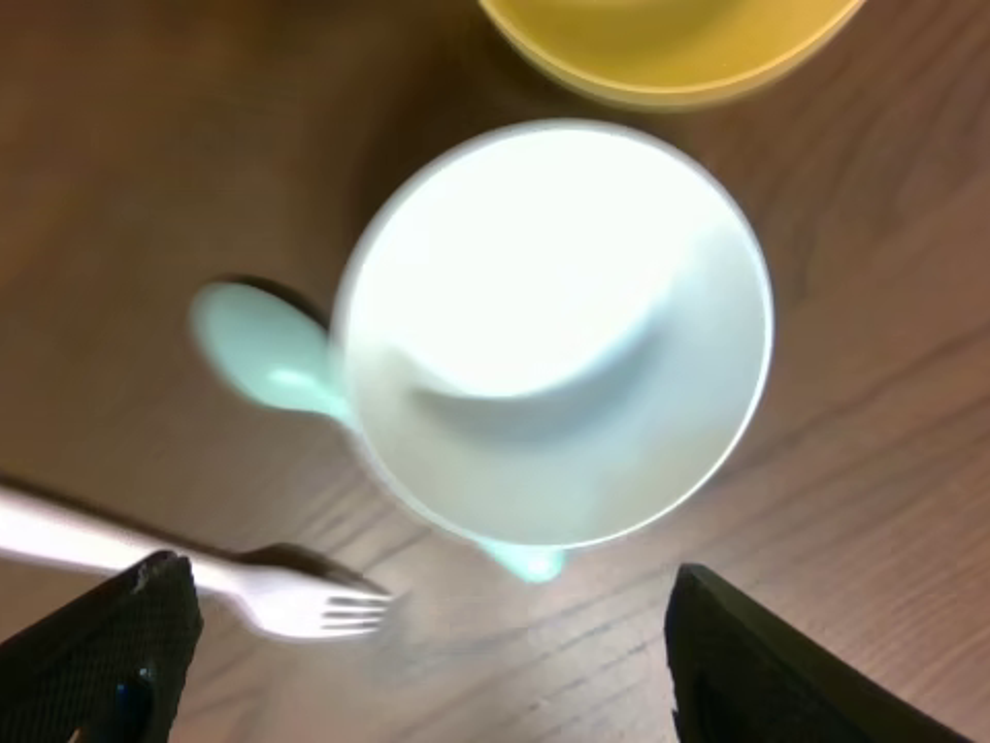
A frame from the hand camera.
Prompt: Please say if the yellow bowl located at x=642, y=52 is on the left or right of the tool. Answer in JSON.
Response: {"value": "right"}

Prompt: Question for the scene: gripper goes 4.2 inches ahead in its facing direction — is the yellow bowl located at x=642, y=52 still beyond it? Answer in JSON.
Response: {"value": true}

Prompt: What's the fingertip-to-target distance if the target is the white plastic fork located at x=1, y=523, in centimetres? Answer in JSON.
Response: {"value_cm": 20.1}

